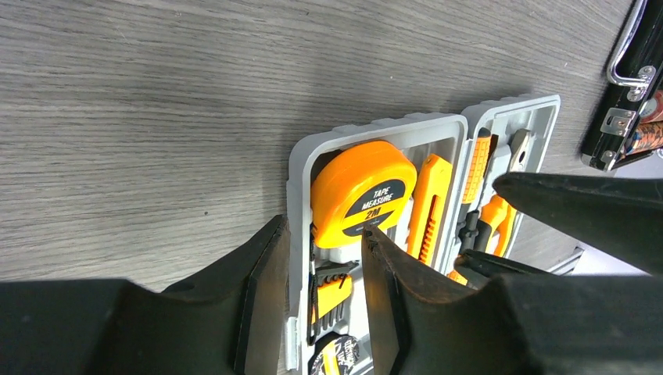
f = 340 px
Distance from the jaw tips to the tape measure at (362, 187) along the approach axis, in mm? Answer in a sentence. Along where the gripper points, the separation between its tips and the tape measure at (362, 187) is 18 mm.
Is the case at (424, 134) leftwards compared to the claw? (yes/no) no
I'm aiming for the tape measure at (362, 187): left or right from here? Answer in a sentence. The lateral correction needed for the tape measure at (362, 187) is to the right.
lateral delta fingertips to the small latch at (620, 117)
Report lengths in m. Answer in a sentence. The lateral offset of the small latch at (620, 117) from the gripper fingertips is 0.326 m right.
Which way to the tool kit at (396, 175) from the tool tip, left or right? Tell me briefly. The tool kit at (396, 175) lies to the gripper's right.
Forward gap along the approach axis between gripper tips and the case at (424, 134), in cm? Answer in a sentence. Looking down the gripper's axis, the fingertips are behind the case at (424, 134) by 6.6 cm.
